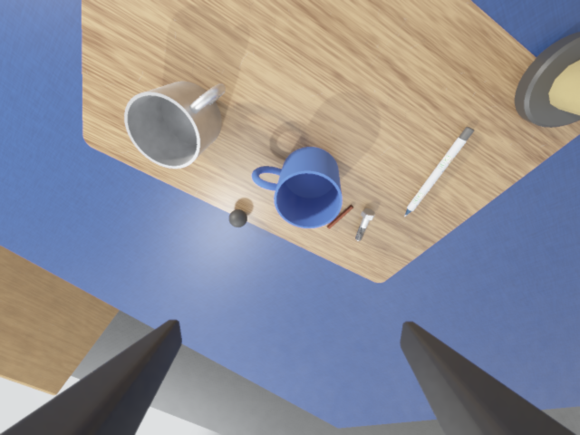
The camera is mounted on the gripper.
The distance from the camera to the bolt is 39.2 cm.
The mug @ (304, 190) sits 30.4 cm from the gripper's fingertips.
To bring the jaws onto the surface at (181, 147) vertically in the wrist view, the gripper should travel 6.4 cm up.
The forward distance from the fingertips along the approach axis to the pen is 26.4 cm.
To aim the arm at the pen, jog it 20.2 cm right and 3.5 cm up.
